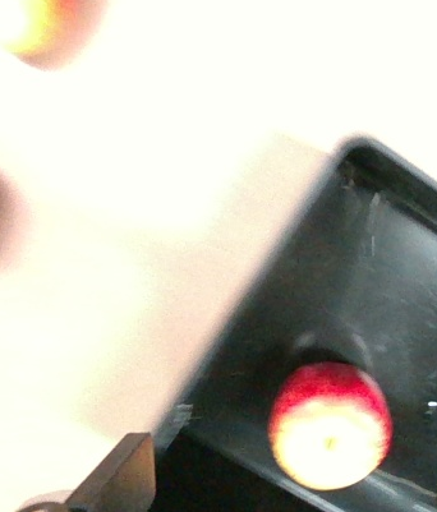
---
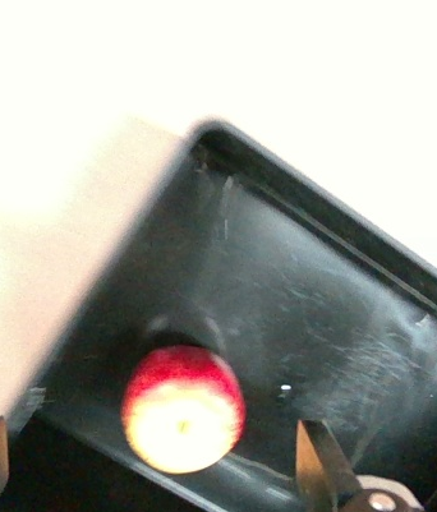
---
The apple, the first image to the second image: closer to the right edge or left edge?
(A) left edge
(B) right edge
(A) left edge
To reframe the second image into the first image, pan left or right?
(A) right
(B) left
(B) left
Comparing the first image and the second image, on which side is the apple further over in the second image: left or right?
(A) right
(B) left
(B) left
